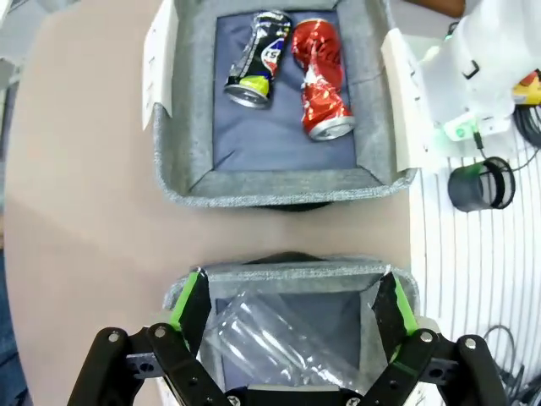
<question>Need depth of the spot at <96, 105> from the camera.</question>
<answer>That's 331mm.</answer>
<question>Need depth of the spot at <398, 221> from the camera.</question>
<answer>That's 349mm.</answer>
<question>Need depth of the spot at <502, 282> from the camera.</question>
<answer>That's 384mm.</answer>
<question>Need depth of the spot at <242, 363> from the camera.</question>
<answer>That's 327mm.</answer>
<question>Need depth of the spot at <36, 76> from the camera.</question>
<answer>That's 322mm.</answer>
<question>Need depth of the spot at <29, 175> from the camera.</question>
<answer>That's 318mm.</answer>
